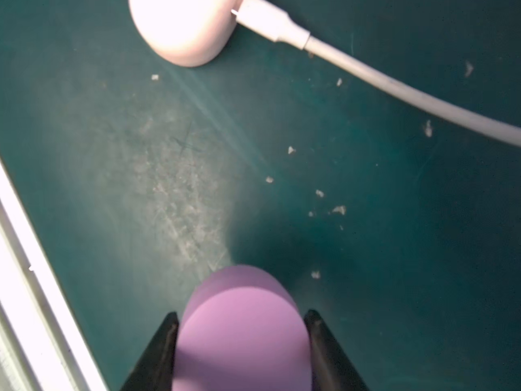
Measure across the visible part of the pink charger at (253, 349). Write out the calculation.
Actual size: about 3.8 cm
Edge pixels: (175, 349), (309, 349)
Apparent size = 309 - 175 = 134 px
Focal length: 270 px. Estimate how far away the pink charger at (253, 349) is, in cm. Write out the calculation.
Distance = focal length * actual size / apparent size = 270 * 3.8 / 134 = 7.7 cm
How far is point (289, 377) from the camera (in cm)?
7.7
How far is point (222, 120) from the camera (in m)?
0.129
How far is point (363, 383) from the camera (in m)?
0.068
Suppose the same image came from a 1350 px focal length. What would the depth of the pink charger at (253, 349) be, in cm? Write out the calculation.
Distance = focal length * actual size / apparent size = 1350 * 3.8 / 134 = 38.3 cm
